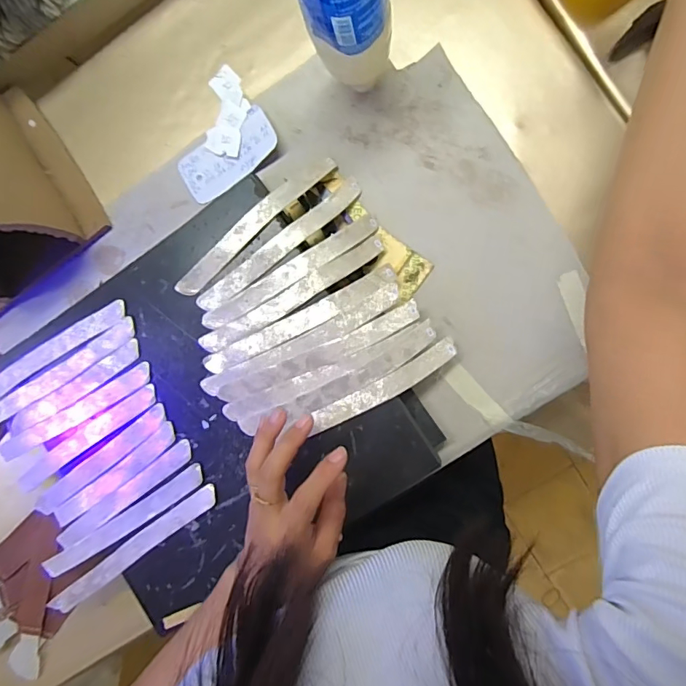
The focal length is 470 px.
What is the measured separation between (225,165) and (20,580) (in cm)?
47.6

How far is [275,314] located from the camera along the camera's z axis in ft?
1.340

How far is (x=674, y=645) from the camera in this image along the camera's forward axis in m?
0.167

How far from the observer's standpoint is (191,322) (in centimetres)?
41.8

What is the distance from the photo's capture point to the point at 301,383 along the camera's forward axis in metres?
0.406

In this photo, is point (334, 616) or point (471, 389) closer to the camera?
point (334, 616)

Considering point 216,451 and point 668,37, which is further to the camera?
point 216,451

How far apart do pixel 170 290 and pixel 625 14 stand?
18.65 inches

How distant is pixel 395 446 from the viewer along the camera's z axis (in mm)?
400

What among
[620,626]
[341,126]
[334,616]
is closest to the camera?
[620,626]

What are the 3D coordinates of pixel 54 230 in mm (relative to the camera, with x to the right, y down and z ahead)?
(-269, -105, 435)

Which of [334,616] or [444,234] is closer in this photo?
[334,616]

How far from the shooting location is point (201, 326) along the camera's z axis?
1.371 feet

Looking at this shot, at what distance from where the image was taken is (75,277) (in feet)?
1.575

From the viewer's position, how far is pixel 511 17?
42.8 cm

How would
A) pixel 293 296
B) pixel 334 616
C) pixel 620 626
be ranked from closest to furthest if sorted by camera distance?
pixel 620 626 → pixel 334 616 → pixel 293 296

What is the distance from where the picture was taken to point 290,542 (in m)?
0.321

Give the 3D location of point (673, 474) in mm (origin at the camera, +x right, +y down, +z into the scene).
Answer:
(147, 58, 208)

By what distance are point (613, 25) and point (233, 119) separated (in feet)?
1.175

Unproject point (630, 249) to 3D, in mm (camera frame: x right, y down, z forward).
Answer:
(181, -59, 294)

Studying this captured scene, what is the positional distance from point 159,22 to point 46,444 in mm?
435

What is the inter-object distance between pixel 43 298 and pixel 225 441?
0.845 feet

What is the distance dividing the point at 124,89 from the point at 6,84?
11.9 centimetres
